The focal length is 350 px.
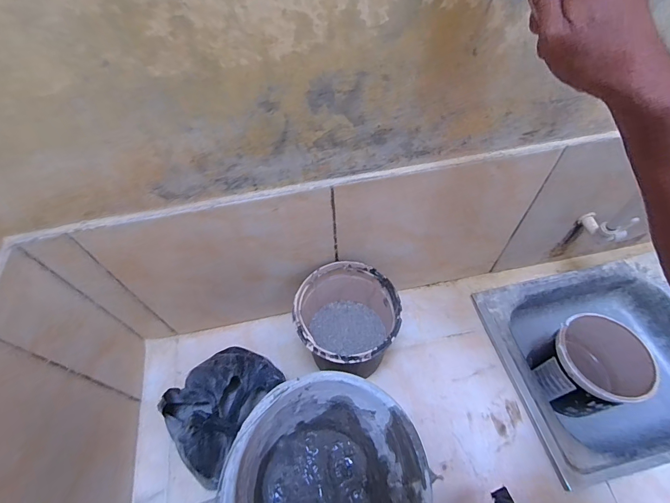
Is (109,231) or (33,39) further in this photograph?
(109,231)

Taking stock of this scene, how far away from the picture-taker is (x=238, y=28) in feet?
1.171

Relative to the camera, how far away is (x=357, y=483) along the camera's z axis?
0.529 m

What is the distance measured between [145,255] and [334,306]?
0.385 metres

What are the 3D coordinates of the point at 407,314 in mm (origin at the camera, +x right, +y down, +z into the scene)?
(171, 149, 822)

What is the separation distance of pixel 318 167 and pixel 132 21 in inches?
10.71

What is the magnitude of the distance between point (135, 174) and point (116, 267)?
0.699 ft

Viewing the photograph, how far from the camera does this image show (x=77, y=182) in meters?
0.446

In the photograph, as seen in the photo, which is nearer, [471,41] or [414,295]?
[471,41]

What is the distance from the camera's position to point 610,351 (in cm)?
77.6

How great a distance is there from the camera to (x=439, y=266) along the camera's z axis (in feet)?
2.662

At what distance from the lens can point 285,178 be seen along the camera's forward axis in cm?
52.5

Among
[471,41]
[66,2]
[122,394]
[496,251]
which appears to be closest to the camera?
[66,2]

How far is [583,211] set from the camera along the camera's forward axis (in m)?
0.743

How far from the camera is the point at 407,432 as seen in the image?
46.9 centimetres

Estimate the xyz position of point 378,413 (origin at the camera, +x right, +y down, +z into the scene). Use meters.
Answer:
(0.064, 0.235, 0.504)

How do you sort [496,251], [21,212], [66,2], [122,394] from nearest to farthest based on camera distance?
[66,2], [21,212], [122,394], [496,251]

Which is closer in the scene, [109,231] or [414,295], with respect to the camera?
[109,231]

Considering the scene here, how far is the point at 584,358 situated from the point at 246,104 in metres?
0.929

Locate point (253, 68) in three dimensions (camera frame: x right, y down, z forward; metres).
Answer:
(-0.092, -0.205, 0.391)

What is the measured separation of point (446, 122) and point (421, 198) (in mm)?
138

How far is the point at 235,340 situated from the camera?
2.658ft

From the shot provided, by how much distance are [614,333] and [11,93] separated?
1.082 meters
